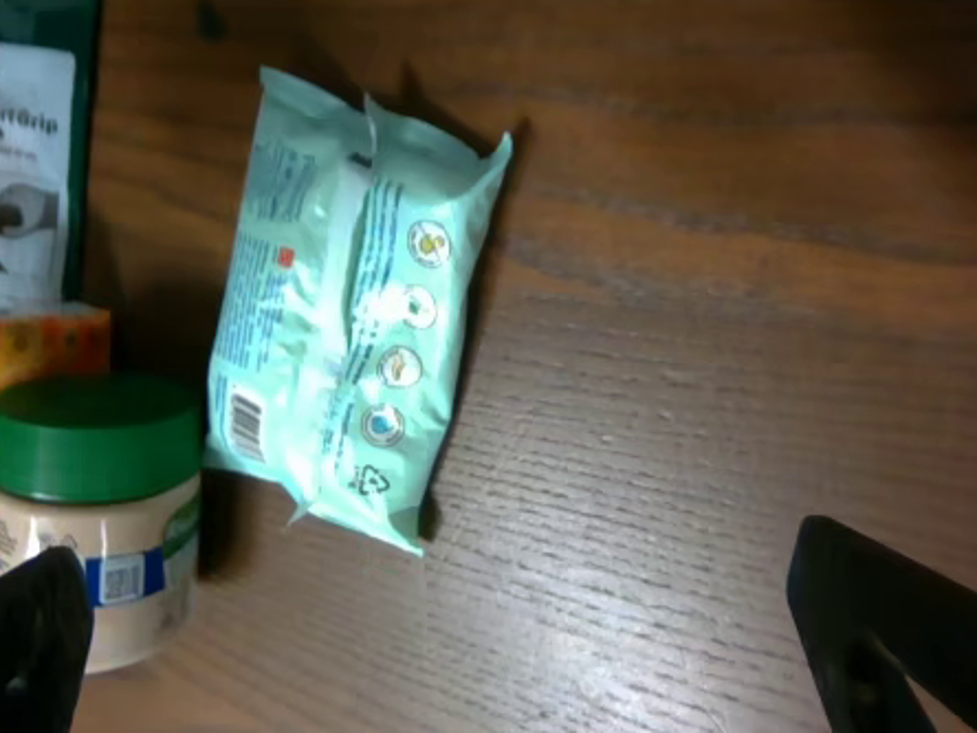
[request] To give the pale green packet @ (370, 192) more sideways clearance from the green lid, which way should the pale green packet @ (370, 192) be slid in the image, left or right?
1. right
2. left
[reply] 1
[request] Sweeping a ruler's edge bottom-to-top across the picture, which object does it meet first, the green lid or the pale green packet @ (370, 192)?
1. the green lid
2. the pale green packet
[reply] 1
[request] Suppose the pale green packet @ (370, 192) and the green lid swapped spots. In the image, which side of the green lid would the pale green packet @ (370, 192) then be on: left or right?
1. right
2. left
[reply] 2
[request] If each object's y is its pixel distance from the top edge of the image, which is nearer zero, the pale green packet @ (370, 192) or the green lid?
1. the pale green packet
2. the green lid
[reply] 1
